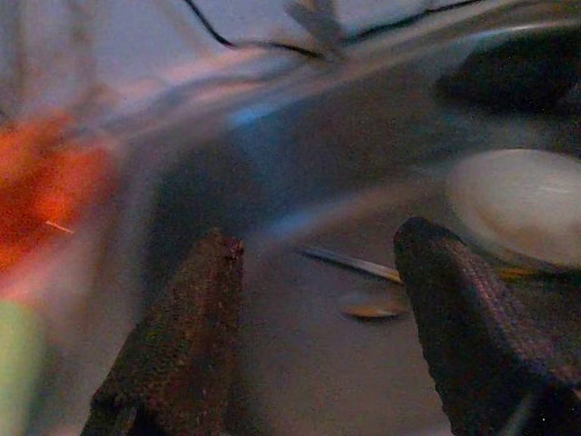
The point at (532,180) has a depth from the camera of 431 millimetres.
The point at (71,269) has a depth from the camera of 252 millimetres.
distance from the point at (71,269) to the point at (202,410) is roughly 231 millimetres
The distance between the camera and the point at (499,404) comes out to 60 millimetres.
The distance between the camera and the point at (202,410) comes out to 65 millimetres.
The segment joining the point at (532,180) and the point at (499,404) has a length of 454 millimetres.
